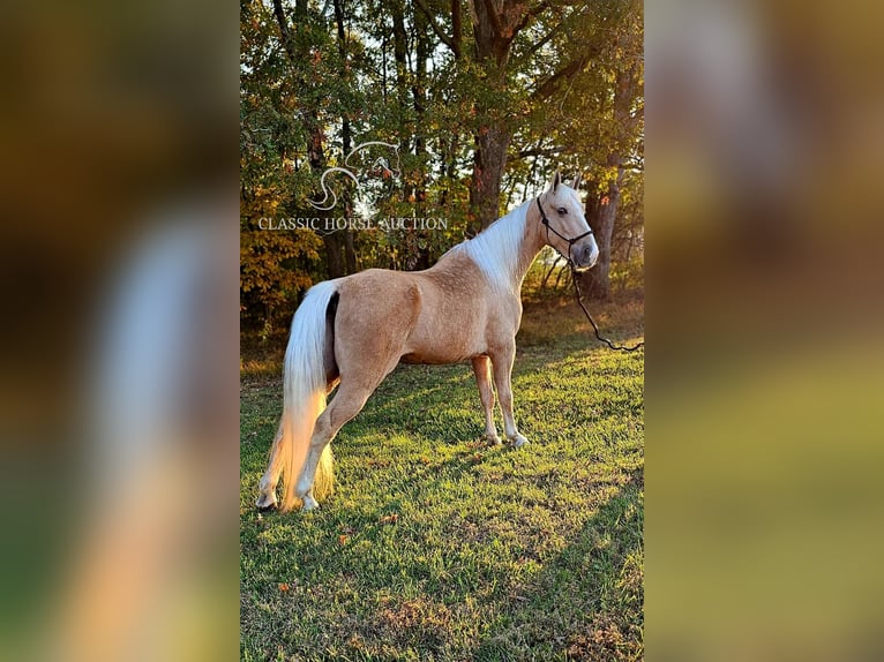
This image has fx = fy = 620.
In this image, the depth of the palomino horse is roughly 13.9 feet.
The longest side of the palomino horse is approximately 9.7 feet.
